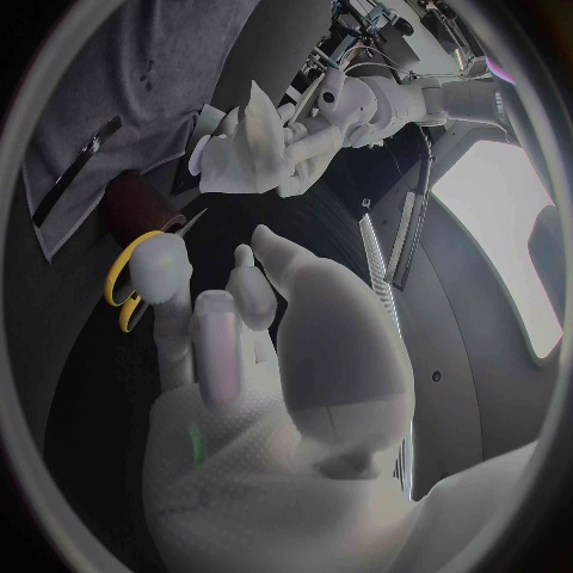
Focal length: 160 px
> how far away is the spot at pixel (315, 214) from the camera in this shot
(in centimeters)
151.4 cm
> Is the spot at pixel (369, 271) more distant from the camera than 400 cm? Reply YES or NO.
NO
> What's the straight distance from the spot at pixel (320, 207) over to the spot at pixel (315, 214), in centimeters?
20.3 cm
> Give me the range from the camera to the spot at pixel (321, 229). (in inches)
57.3 in
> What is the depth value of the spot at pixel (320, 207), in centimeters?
165.0 cm
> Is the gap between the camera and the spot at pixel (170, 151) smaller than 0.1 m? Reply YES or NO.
NO
